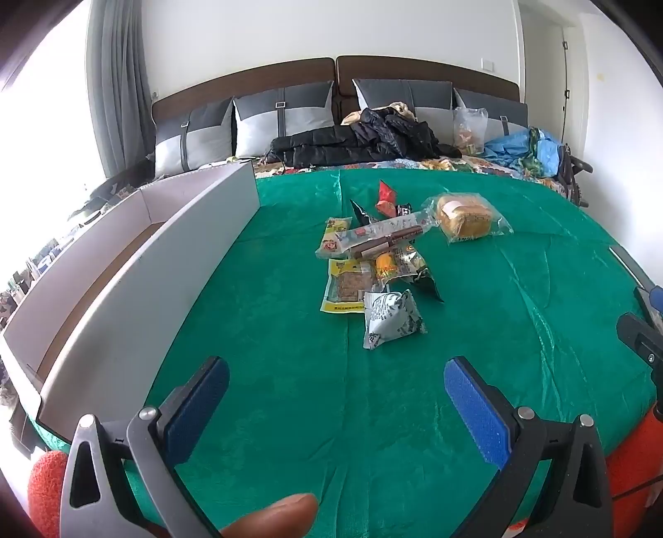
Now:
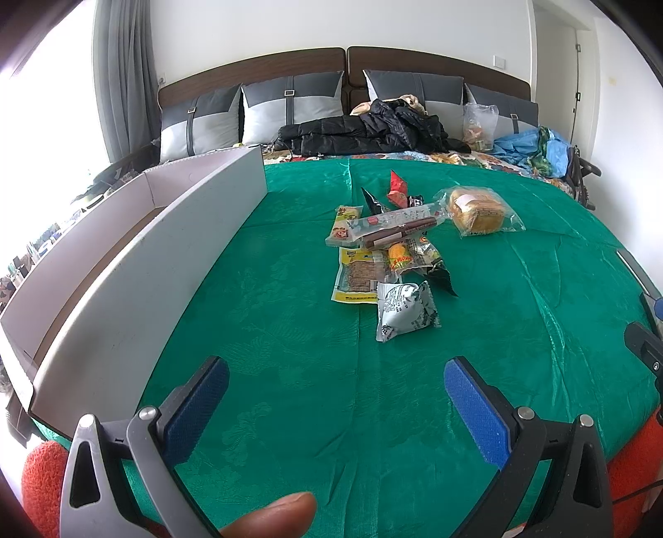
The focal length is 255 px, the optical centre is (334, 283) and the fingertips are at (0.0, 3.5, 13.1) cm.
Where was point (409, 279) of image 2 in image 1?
[395, 288]
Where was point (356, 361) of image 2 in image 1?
[345, 368]
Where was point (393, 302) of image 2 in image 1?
[378, 311]
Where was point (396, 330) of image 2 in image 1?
[383, 338]
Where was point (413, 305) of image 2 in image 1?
[398, 313]
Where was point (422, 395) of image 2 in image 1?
[409, 399]
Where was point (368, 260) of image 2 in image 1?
[356, 270]
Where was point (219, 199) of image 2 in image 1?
[212, 215]
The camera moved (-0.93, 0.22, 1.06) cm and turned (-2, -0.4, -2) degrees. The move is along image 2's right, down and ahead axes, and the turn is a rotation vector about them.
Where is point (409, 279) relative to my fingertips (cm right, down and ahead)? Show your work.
In image 1: (395, 288)
Lens distortion: too large to triangulate
Depth by eye ≈ 25.3 cm
Right of the camera ≈ 7.7 cm
Down from the camera ≈ -0.4 cm
From the fingertips = (right, down, depth) - fingertips = (7.7, -0.4, 25.3) - (0.0, 3.5, 13.1) = (7.7, -3.9, 12.2) cm
If I closed now, would that point be between the fingertips? no
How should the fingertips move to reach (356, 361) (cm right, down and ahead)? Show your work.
In image 1: (345, 368)
Lens distortion: small
With the camera's turn undone = (345, 368) rotated by (2, 0.4, 2) degrees = (344, 359)
Disparity in x = 344 - 356 = -12 px
Pixels from centre = 344 - 334 = 10 px
Depth = (focal length × move right - pixels from centre × move ahead) / disparity = (255 × (-0.93) - 10 × 1.06) / (-12) = (-237.15 - 10.6) / (-12) = -247.75 / (-12) = 20.6 cm
Right of the camera ≈ 1.8 cm
Down from the camera ≈ 6.5 cm
From the fingertips = (right, down, depth) - fingertips = (1.8, 6.5, 20.6) - (0.0, 3.5, 13.1) = (1.8, 3.0, 7.5) cm
If I closed now, would that point be between the fingertips? no
